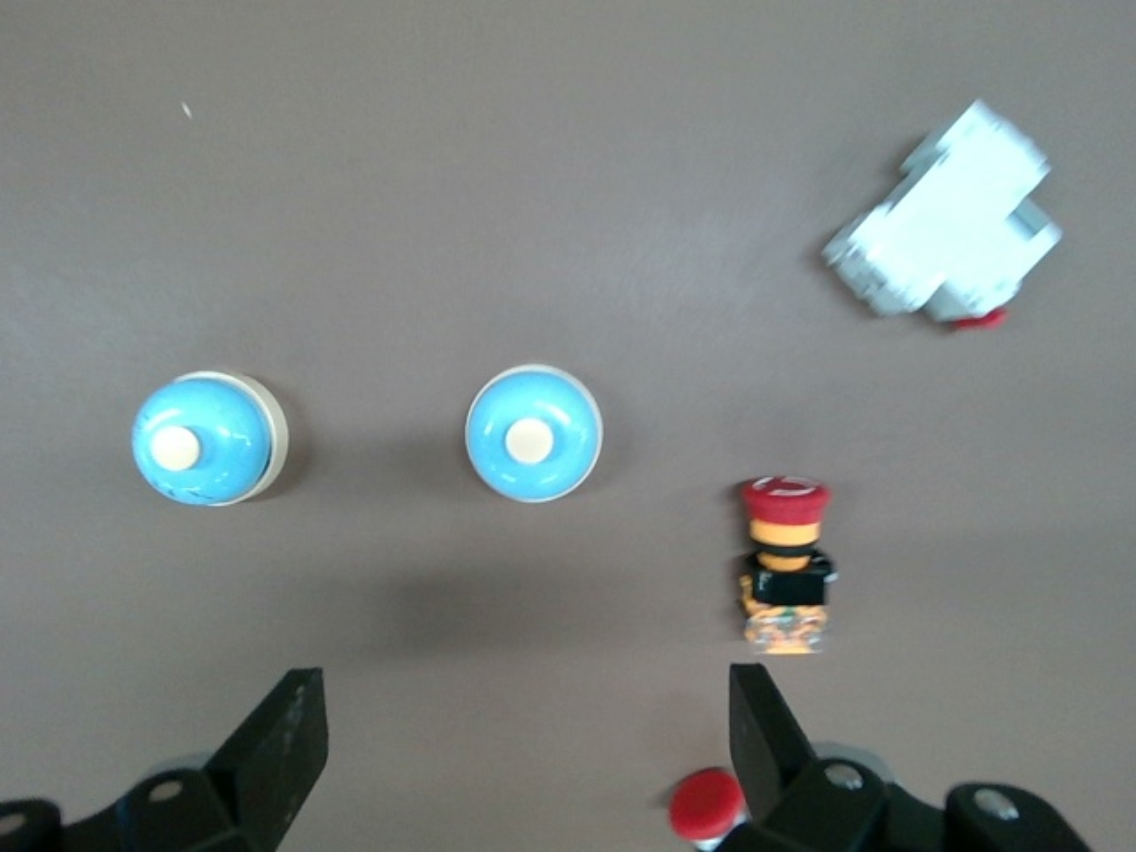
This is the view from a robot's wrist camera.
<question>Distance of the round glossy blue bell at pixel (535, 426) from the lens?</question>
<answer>~29.1 cm</answer>
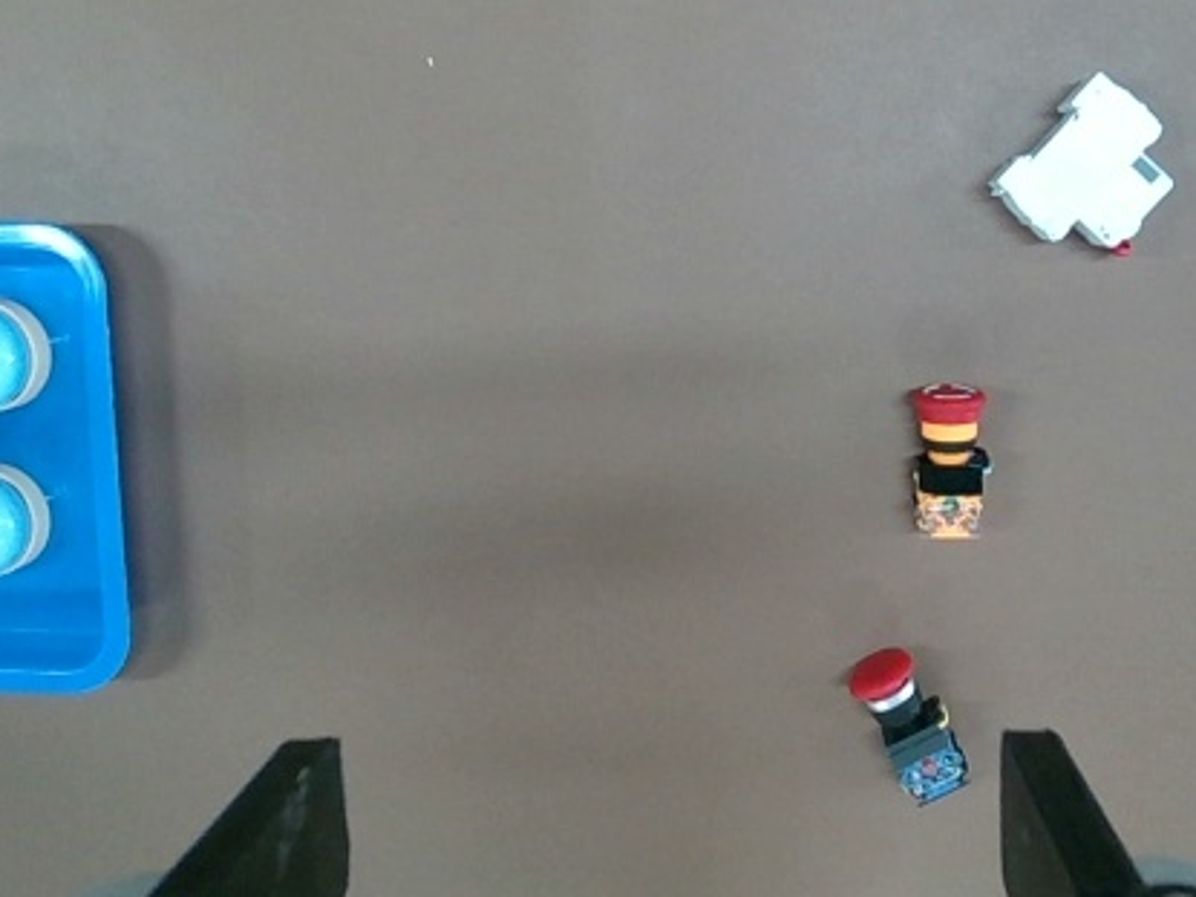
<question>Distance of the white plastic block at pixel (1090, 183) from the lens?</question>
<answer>~55.5 cm</answer>
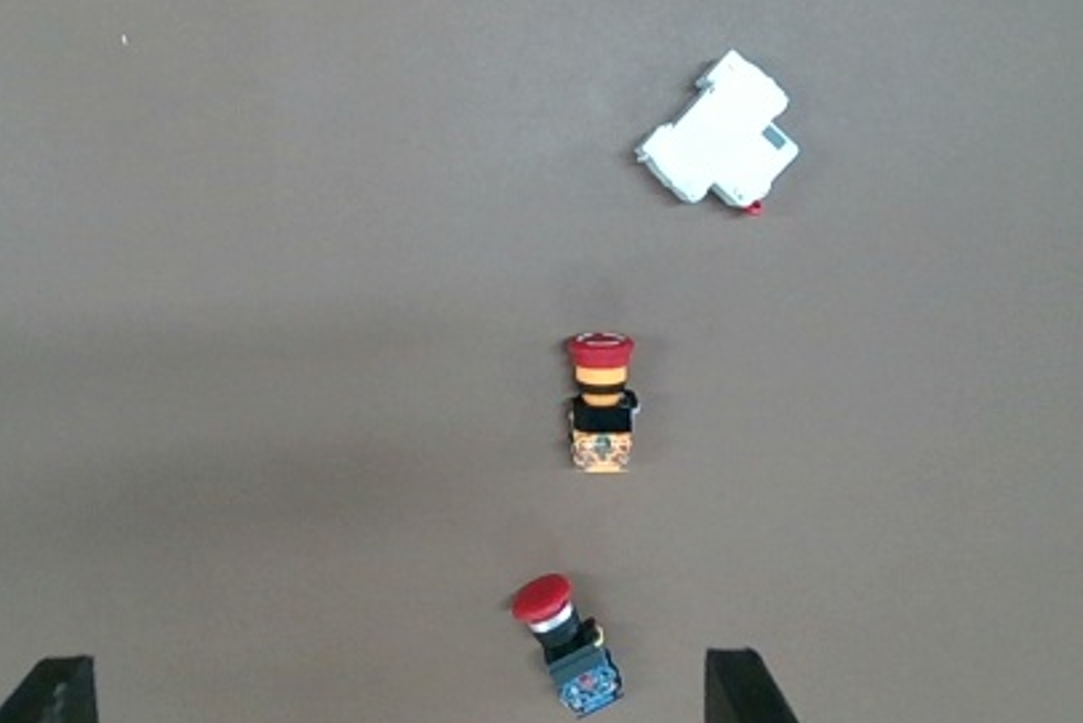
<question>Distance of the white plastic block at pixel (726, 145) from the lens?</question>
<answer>~57.1 cm</answer>
